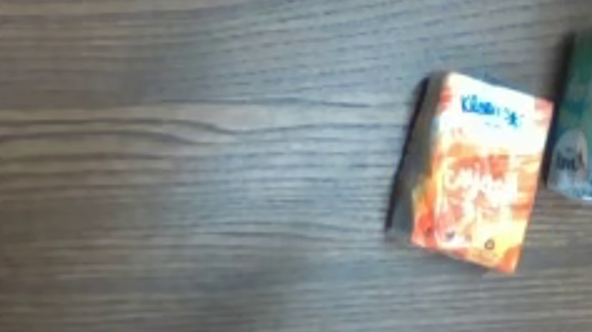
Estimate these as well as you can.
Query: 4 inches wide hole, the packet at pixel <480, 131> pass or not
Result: yes
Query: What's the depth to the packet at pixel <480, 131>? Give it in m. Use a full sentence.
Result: In camera coordinates, the packet at pixel <480, 131> has a depth of 0.337 metres.
